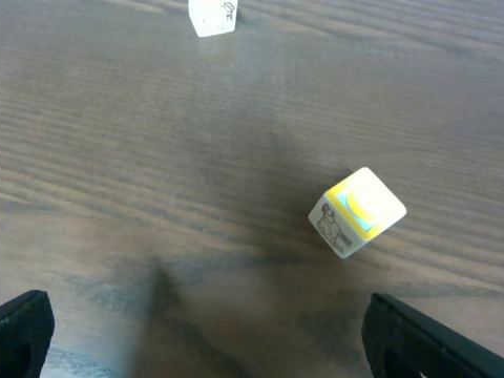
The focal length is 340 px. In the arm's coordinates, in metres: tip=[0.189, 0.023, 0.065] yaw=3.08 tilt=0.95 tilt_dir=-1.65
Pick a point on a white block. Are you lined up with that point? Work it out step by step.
White block: pixel (357, 209)
Going straight down, the gripper lands at: (198, 336)
Gap right in the image ≈ 0.075 m
Gap up in the image ≈ 0.054 m
Image right, in the arm's axes = (cos(yaw), sin(yaw)) = (cos(3.08), sin(3.08)) = (-0.998, 0.062)
Image up, in the arm's axes = (-sin(yaw), cos(yaw)) = (-0.062, -0.998)
Move = gap right × image right + gap up × image up = 0.075 × (-0.998, 0.062) + 0.054 × (-0.062, -0.998) = (-0.078, -0.049) m
Goal = tip + move = (0.189, 0.023) + (-0.078, -0.049) = (0.111, -0.026) m
Distance to move = √((-0.078)² + (-0.049)²) = 0.092 m
Lined up (within 0.02 m)? 0.092 ≥ 0.02, so no
